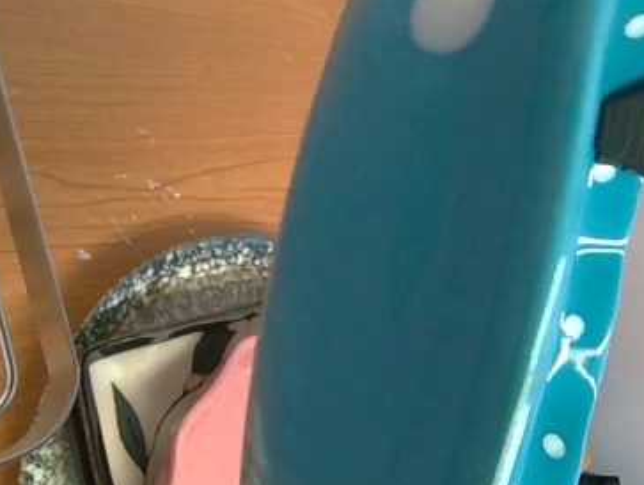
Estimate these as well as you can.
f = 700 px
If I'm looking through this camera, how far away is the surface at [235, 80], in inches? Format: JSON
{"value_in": 16.6}

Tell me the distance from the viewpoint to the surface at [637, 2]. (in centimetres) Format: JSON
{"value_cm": 17.4}

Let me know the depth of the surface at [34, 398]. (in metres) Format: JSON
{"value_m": 0.288}

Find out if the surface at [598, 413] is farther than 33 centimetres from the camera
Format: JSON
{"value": true}

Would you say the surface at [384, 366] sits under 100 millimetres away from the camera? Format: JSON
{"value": true}

